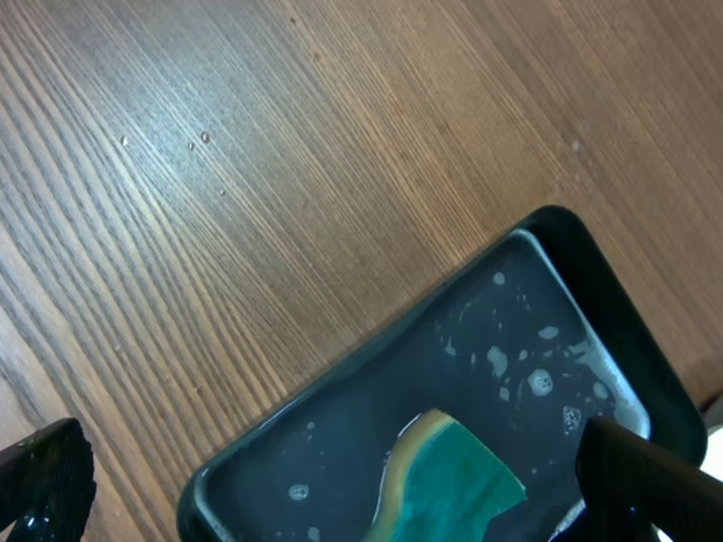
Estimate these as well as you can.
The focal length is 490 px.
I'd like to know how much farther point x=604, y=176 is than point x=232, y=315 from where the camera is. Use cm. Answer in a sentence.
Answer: Behind point x=232, y=315, at a greater camera distance, sits point x=604, y=176, by 9.2 centimeters.
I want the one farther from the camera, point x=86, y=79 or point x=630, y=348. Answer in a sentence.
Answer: When point x=86, y=79 and point x=630, y=348 are compared by camera distance, the farther is point x=630, y=348.
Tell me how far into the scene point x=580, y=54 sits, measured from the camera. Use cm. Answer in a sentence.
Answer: Looking through the camera, point x=580, y=54 is about 36.0 centimeters away.
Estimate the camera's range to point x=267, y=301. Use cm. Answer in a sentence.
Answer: From where the picture was taken, point x=267, y=301 is about 27.0 centimeters away.
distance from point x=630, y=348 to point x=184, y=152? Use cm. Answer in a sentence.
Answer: The distance from point x=630, y=348 to point x=184, y=152 is 29.7 centimeters.
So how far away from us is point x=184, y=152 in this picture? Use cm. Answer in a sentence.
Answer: Point x=184, y=152 sits 26.3 centimeters from the camera.
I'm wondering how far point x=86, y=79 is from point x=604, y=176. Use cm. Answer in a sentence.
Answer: The distance from point x=604, y=176 to point x=86, y=79 is 33.7 centimeters.
